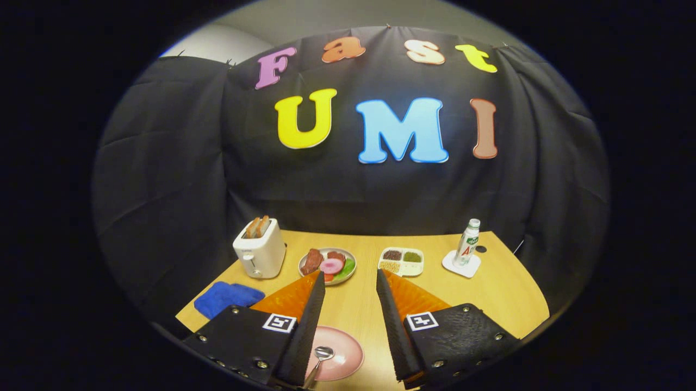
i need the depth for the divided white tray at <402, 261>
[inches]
21.8in.
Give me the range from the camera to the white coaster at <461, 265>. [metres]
0.482m.
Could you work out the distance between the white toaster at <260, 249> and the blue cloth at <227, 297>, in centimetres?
20.0cm.
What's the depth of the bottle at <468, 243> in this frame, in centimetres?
45.2cm.
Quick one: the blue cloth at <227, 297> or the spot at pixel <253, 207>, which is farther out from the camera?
The spot at pixel <253, 207>.
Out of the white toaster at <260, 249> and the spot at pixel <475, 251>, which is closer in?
The white toaster at <260, 249>.
